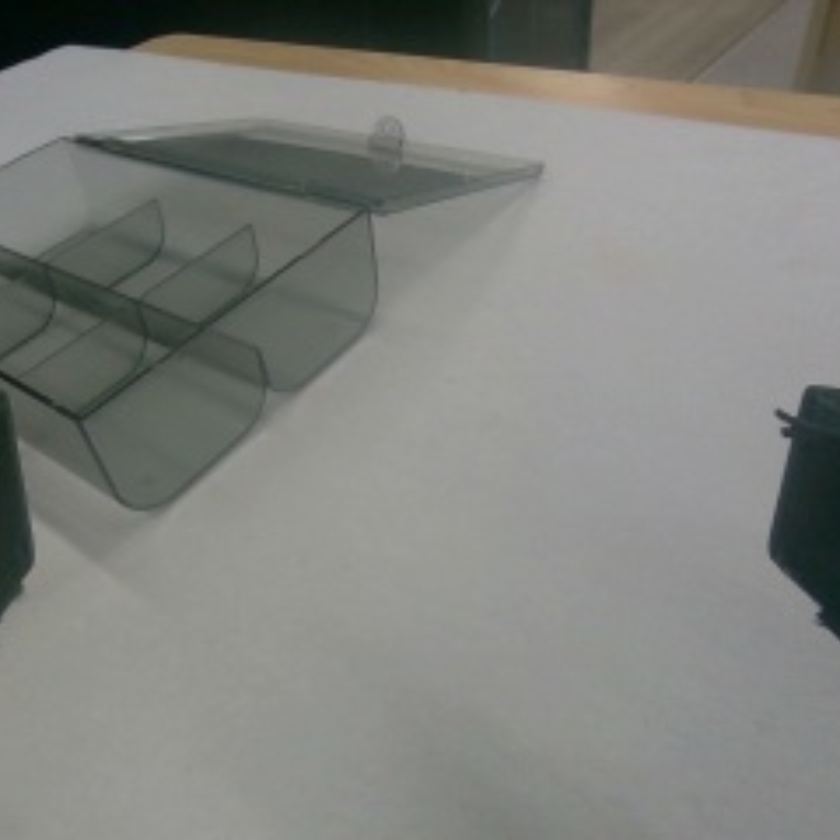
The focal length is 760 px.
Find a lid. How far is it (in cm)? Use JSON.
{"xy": [379, 173], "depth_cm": 36.6}
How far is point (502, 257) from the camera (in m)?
0.302
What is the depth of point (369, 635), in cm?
18.4
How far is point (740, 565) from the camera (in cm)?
18.3
